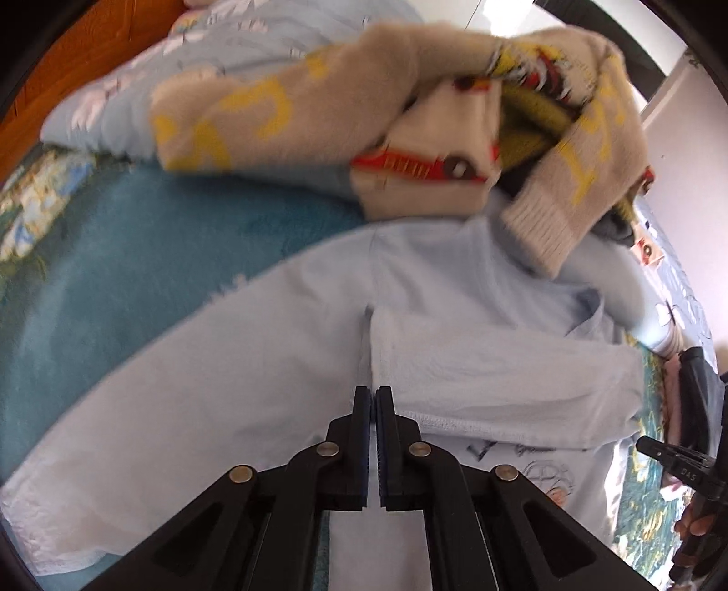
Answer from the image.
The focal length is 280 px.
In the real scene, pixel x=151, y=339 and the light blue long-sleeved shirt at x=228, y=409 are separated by 6.9 centimetres, point to point.
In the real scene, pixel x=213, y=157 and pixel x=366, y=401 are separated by 18.2 centimetres, point to point.
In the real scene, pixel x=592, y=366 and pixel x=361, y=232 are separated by 23.5 centimetres, point to point.
